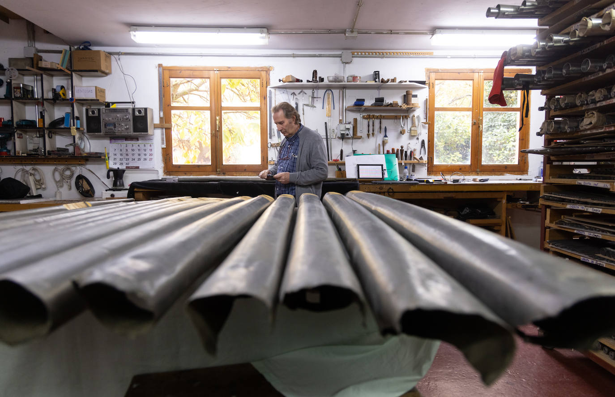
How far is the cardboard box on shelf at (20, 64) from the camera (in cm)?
455.1
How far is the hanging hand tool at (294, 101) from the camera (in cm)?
494.5
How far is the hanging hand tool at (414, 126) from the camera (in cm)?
494.5
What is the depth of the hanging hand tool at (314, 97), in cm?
494.9
